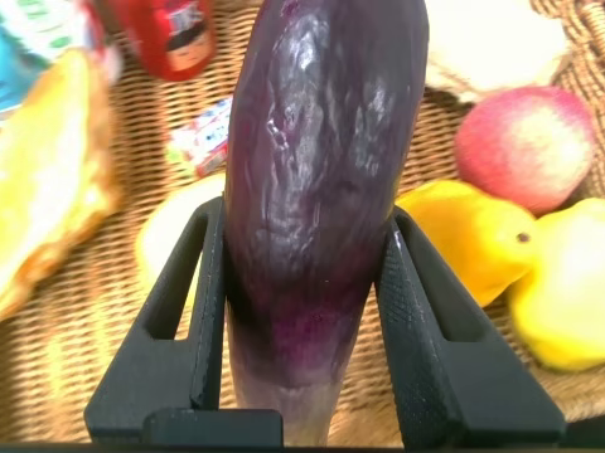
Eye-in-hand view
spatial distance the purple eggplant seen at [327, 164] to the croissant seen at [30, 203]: 18.4 cm.
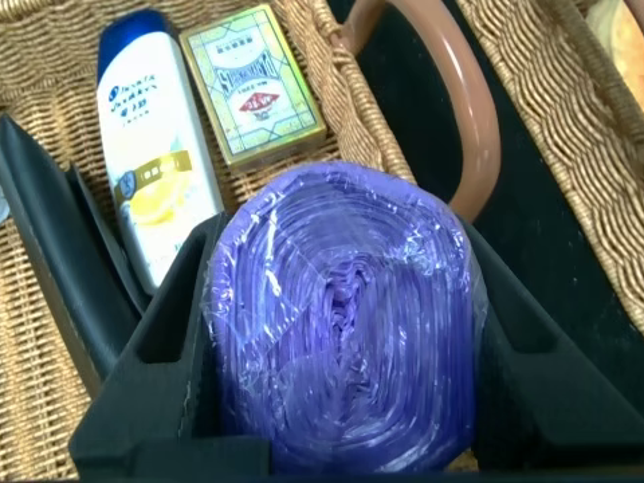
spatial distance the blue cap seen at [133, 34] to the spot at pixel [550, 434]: 28.1 cm.
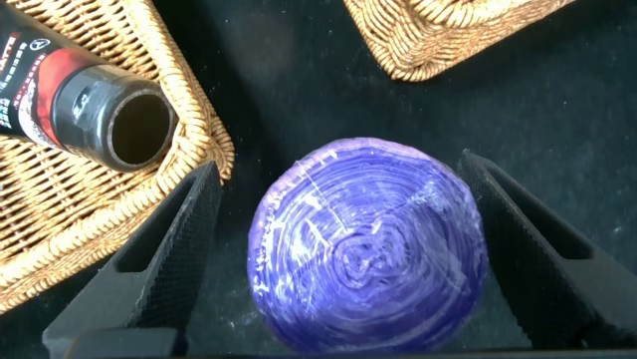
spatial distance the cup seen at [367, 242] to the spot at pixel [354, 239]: 0.3 cm.
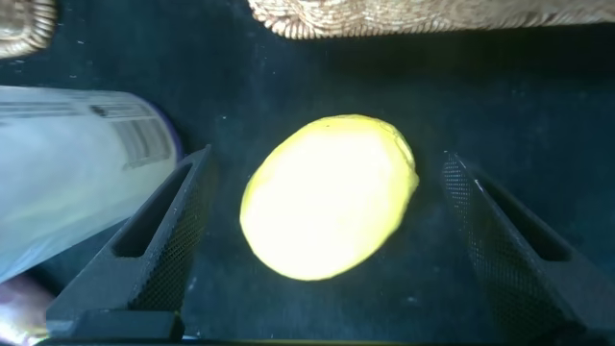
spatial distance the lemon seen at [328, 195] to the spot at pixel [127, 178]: 8.2 cm.
